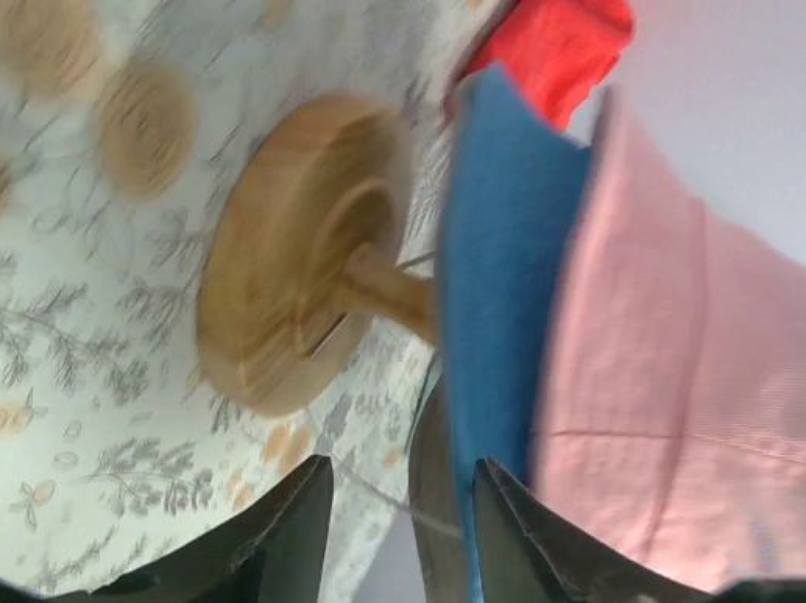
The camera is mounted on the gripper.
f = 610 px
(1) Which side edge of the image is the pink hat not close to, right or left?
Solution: Left
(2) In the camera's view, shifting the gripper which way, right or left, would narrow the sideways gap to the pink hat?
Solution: Right
